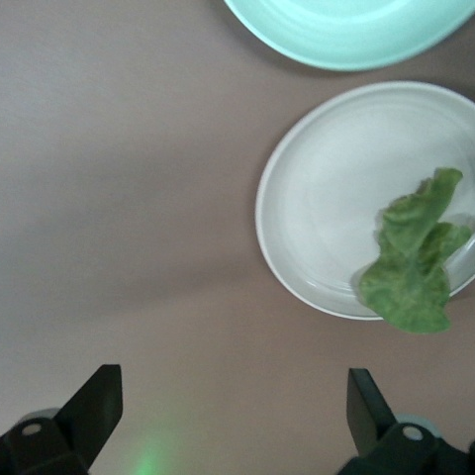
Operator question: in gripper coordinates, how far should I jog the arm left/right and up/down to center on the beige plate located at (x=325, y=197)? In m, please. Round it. right: 0.06 m, up: 0.09 m
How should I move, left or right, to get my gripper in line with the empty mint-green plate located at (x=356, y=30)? right
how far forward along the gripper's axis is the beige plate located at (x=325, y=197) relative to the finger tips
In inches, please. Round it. about 6 in
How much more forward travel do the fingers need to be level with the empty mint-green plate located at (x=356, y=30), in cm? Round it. about 10 cm
